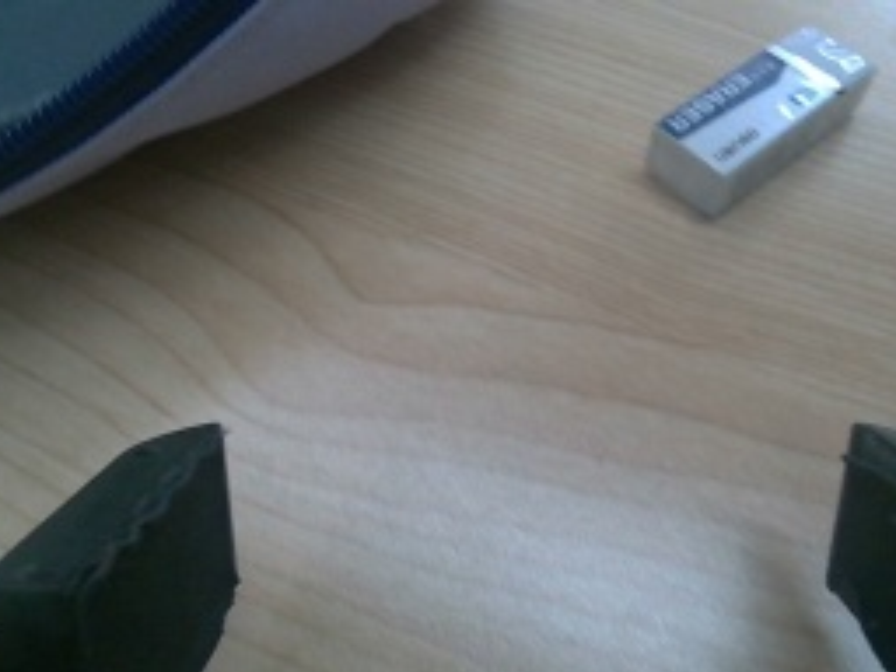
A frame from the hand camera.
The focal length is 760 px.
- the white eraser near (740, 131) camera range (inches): 5.3
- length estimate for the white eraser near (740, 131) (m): 0.045
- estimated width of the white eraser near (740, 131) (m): 0.019
